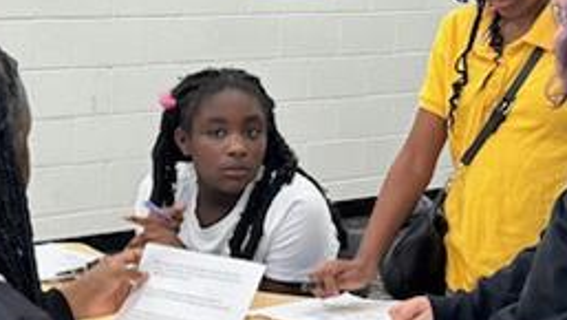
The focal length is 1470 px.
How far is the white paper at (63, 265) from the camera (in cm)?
269.1
